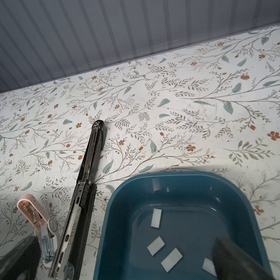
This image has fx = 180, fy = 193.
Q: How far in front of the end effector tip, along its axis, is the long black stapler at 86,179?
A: around 7.8 in
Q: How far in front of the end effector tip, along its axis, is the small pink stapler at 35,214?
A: around 6.1 in
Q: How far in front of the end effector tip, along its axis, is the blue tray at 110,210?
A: around 4.3 in
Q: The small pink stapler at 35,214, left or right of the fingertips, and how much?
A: 5.8 in to the left
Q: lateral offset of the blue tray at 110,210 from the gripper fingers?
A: 0.7 in to the left
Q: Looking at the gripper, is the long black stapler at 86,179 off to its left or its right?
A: left
